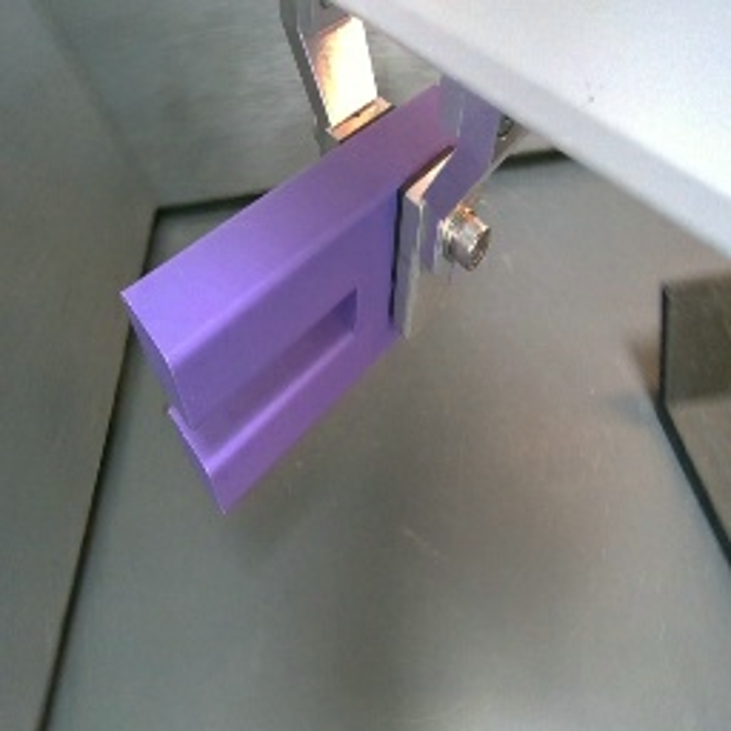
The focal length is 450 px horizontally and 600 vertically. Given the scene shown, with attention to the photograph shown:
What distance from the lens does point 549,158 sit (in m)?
0.288

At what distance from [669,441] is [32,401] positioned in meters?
0.269

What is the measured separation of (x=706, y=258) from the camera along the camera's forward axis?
9.52 inches

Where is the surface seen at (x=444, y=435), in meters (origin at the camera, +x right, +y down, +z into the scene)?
(0.039, 0.022, 0.200)

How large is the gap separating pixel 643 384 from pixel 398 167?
0.501ft

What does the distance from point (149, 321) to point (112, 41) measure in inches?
9.59

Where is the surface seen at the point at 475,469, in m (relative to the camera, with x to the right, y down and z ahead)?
(0.051, 0.032, 0.191)

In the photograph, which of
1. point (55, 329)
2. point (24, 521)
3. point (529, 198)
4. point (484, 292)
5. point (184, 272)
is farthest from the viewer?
point (529, 198)

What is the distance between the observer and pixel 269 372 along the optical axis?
0.137 metres

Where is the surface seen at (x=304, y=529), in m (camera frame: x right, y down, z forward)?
(-0.022, 0.049, 0.183)

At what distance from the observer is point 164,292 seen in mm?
103

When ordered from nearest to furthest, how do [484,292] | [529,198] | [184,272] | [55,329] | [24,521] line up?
[184,272] < [24,521] < [55,329] < [484,292] < [529,198]

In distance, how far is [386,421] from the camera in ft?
0.672

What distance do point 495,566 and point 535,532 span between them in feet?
0.066

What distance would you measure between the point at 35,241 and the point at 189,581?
141 millimetres

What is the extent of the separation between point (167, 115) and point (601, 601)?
29.7 cm

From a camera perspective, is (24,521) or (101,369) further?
(101,369)

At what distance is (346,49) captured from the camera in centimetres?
14.3

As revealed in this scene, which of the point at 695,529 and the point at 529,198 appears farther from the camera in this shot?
the point at 529,198

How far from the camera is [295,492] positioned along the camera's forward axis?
0.191m

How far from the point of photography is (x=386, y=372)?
0.218 meters

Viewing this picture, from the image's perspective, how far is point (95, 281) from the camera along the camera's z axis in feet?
0.741

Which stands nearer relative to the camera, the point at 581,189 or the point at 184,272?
the point at 184,272
